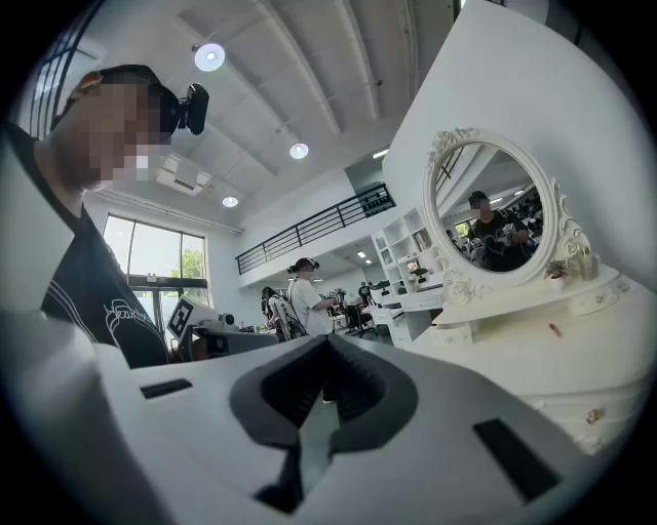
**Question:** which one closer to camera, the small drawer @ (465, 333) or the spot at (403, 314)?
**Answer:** small drawer @ (465, 333)

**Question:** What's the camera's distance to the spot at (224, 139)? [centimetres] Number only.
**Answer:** 325

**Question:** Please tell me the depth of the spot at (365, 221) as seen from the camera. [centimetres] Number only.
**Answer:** 417

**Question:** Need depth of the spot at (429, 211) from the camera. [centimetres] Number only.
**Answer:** 65

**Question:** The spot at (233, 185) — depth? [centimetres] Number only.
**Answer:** 464

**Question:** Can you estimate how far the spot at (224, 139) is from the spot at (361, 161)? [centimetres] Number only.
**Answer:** 428

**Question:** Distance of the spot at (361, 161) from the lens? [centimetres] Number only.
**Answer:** 457

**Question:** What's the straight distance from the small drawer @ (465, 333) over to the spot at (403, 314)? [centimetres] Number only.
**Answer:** 165

